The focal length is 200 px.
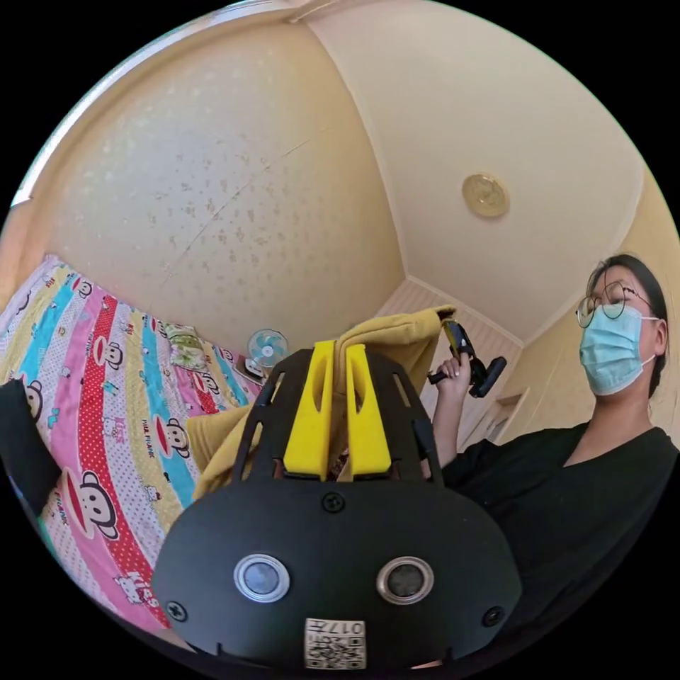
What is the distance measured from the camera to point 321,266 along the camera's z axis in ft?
5.776

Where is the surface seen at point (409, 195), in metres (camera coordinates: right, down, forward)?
(0.644, -1.438, 1.516)

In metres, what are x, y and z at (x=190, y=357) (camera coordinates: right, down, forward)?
(-0.954, 0.068, 1.039)

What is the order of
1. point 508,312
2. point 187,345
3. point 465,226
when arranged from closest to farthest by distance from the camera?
point 187,345, point 465,226, point 508,312

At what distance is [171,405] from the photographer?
0.690 m

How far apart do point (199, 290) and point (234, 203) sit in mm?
631

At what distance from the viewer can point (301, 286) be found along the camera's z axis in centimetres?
174.9

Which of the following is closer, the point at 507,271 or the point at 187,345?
the point at 187,345

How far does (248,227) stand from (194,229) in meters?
0.371

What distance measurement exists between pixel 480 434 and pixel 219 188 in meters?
3.134

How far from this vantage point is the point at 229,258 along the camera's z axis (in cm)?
117.8

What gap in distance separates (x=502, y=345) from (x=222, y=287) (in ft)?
10.691

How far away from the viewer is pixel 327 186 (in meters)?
1.293

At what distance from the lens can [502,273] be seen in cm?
151.7

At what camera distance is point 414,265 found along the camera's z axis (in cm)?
247.5

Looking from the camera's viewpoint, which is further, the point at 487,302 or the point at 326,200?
the point at 487,302

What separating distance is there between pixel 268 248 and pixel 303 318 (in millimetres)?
818

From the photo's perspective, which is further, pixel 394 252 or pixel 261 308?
pixel 394 252

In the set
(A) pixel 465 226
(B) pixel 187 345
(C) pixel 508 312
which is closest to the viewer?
(B) pixel 187 345

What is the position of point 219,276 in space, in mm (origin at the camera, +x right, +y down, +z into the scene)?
(-866, -492, 1202)

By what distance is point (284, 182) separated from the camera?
1.087m

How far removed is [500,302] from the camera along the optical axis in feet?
6.167

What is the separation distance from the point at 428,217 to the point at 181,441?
245.5 cm
